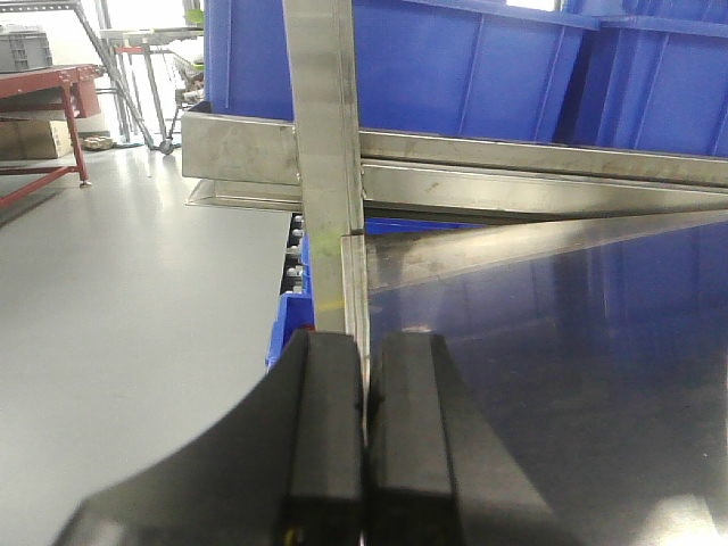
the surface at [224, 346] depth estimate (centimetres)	170.6
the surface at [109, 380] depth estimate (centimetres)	157.5
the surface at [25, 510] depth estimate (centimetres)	117.0
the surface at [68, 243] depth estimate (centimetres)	259.8
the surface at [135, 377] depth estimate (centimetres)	158.2
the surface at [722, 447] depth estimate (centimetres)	27.3
